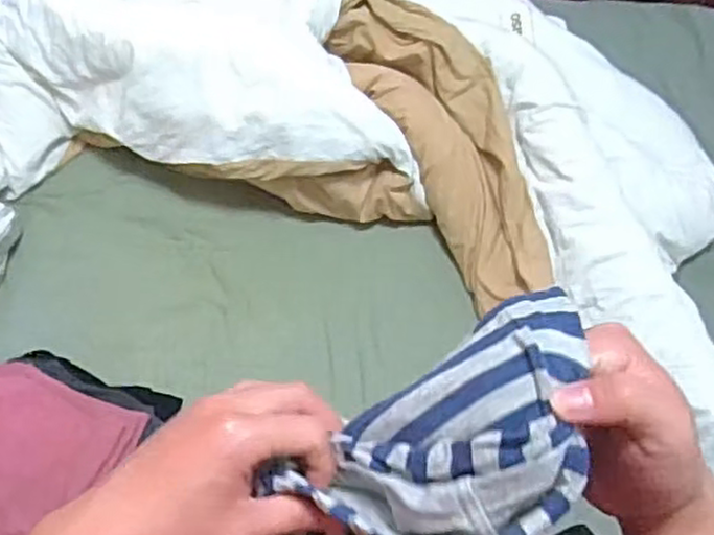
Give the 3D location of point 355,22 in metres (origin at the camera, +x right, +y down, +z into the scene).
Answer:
(-0.003, -0.402, 1.243)

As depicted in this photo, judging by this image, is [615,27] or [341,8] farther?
[615,27]

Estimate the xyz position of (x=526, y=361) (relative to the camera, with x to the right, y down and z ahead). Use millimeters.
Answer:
(79, 44, 356)

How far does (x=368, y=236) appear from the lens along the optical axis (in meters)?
1.313

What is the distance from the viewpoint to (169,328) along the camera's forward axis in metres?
1.188

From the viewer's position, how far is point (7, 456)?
3.319 ft

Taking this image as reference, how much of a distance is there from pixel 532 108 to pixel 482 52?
0.127 m

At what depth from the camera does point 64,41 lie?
118.5 centimetres

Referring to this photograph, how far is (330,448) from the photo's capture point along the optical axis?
1.350ft

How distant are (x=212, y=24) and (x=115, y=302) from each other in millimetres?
471

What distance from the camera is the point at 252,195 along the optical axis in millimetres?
1337

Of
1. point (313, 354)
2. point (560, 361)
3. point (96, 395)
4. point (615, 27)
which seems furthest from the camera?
point (615, 27)

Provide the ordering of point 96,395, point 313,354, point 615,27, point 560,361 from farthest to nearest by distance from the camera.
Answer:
point 615,27
point 313,354
point 96,395
point 560,361

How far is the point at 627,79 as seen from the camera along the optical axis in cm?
138.4

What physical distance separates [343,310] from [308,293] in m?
0.067

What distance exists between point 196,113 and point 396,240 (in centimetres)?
39.9

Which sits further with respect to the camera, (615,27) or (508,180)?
(615,27)

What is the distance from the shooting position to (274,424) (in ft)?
1.287

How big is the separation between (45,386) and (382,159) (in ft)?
1.992

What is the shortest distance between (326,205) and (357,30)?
29.1 centimetres

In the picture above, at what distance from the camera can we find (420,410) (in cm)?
38.6

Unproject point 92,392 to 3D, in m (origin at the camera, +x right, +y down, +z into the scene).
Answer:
(-0.377, 0.178, 1.053)

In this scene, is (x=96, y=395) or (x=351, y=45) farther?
(x=351, y=45)
